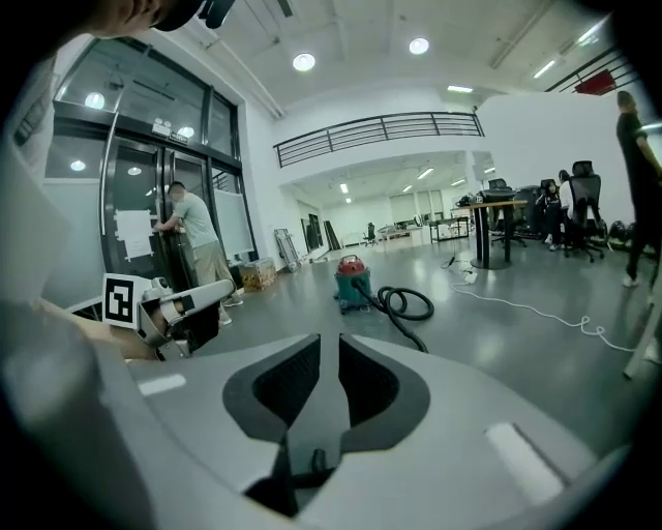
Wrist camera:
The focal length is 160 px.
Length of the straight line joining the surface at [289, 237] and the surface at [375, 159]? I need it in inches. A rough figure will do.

approximately 118 inches

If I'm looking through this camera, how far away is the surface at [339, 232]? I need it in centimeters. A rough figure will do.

approximately 813 centimeters

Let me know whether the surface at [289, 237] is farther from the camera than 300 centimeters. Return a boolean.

true

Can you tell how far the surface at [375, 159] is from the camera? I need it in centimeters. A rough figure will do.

approximately 349 centimeters

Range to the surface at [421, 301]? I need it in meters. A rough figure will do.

approximately 1.17 meters

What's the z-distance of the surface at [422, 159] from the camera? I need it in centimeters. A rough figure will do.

approximately 368 centimeters

